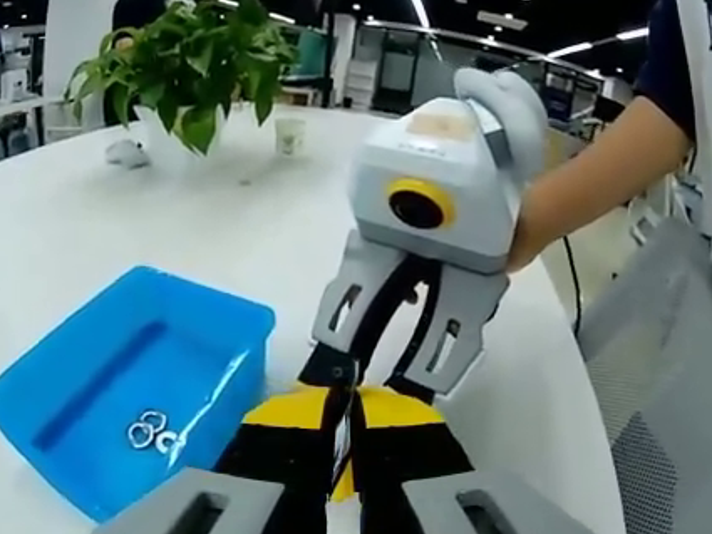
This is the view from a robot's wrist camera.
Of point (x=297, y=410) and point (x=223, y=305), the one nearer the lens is point (x=297, y=410).
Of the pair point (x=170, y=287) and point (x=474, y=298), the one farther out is point (x=170, y=287).
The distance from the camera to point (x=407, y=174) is 12.7 cm.
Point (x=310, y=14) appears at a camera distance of 158.1 cm.
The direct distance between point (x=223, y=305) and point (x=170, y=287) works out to 4.9 cm.
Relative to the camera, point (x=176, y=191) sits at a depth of 49.6 cm.
